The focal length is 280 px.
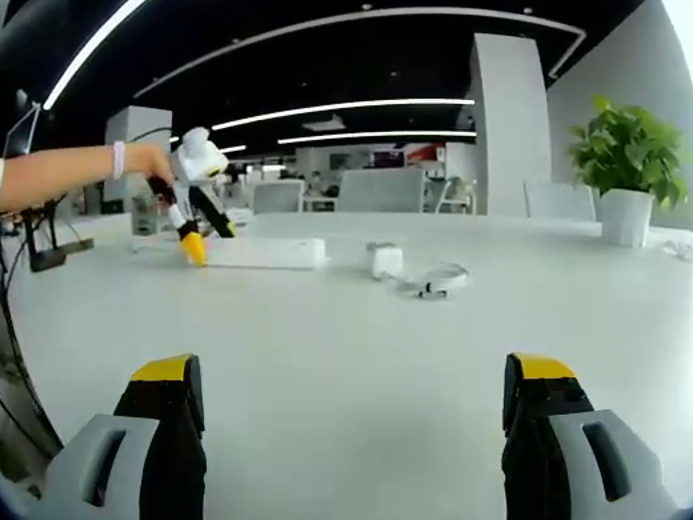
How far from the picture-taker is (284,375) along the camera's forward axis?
0.166 meters

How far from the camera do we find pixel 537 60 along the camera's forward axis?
2396 mm

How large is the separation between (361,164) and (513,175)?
2.801m

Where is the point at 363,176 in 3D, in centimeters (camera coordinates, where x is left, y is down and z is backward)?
(-9.3, -47.0, -153.9)

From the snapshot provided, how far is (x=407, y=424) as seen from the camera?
0.399 ft

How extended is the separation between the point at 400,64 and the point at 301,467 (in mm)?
4527

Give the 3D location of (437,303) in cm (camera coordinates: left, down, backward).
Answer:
(-8.9, 4.4, -26.5)

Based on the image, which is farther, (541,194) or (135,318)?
(541,194)

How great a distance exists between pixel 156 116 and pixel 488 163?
565.9 centimetres

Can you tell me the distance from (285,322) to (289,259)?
0.491 ft

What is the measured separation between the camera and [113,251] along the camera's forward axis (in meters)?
0.518

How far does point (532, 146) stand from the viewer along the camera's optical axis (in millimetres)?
2772

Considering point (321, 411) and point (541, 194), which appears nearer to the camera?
point (321, 411)

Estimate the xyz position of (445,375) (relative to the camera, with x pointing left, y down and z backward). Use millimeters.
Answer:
(-61, 73, -157)

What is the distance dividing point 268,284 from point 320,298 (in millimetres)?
80

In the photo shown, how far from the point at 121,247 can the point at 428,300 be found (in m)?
0.734

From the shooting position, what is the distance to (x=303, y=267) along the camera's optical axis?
381 mm

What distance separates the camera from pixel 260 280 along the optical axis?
0.346 meters

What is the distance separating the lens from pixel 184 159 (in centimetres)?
35.0

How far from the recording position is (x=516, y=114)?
2698mm

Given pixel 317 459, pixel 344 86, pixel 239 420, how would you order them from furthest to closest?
1. pixel 344 86
2. pixel 239 420
3. pixel 317 459

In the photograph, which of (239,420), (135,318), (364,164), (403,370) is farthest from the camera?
(364,164)

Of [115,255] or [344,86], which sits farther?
[344,86]
